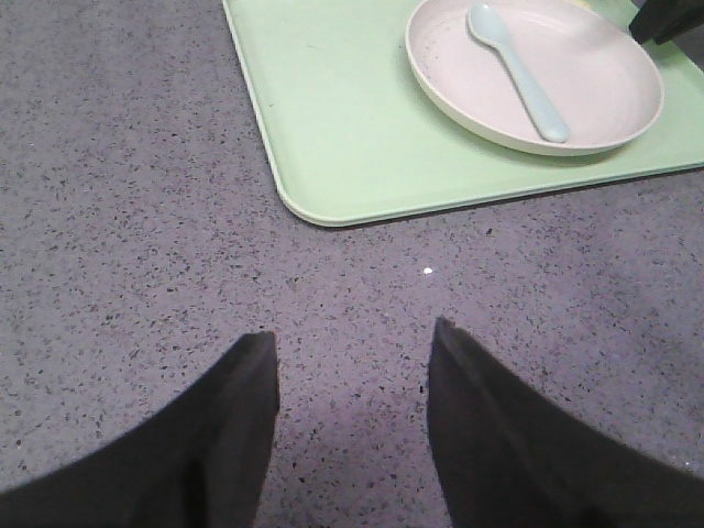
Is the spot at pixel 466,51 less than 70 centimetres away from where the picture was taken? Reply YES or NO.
YES
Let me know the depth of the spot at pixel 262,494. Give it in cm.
23.8 centimetres
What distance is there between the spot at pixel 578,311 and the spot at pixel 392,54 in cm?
24.7 centimetres
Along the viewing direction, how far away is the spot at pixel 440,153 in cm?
37.5 centimetres
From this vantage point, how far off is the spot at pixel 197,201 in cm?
32.7 centimetres
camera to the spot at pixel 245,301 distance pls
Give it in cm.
29.1 centimetres
